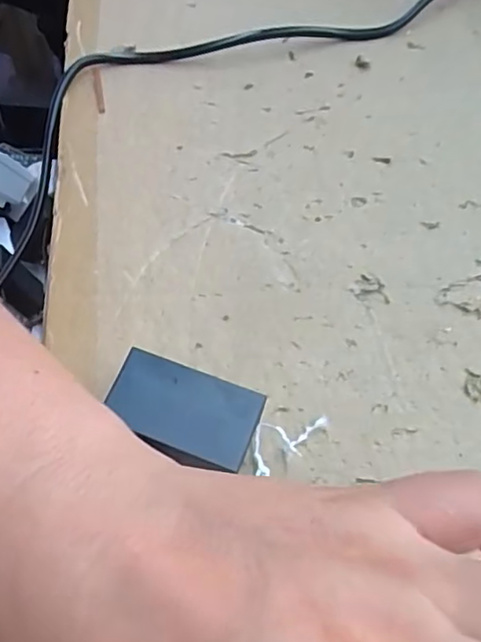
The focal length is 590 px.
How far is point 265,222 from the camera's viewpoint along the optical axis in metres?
0.26

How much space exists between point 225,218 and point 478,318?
0.349 ft

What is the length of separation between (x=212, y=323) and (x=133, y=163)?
0.09 meters

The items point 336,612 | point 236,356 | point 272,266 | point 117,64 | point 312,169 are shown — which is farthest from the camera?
point 117,64

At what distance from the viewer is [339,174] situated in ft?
0.91

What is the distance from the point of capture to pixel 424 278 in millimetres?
249

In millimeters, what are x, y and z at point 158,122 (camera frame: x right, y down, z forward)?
(-41, -94, 288)

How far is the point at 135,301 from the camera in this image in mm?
230

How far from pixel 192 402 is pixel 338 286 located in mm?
84

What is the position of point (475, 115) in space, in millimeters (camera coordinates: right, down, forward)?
(106, -94, 304)

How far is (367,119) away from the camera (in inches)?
11.79

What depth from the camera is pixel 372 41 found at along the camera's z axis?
0.33 m

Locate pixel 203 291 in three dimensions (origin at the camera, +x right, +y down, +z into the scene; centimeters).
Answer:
(-1.6, -1.1, 23.5)

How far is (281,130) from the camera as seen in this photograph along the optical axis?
0.955ft

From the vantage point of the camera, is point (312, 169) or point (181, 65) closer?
point (312, 169)

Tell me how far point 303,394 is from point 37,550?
0.12m

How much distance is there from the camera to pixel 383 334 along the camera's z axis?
232 millimetres

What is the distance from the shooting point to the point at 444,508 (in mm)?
127

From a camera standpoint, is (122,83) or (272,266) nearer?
(272,266)

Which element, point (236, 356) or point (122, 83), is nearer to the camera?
point (236, 356)

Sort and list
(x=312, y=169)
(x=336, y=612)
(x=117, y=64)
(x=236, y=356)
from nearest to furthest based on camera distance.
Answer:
(x=336, y=612) < (x=236, y=356) < (x=312, y=169) < (x=117, y=64)

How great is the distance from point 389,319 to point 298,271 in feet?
0.13

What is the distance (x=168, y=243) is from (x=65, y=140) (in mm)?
80
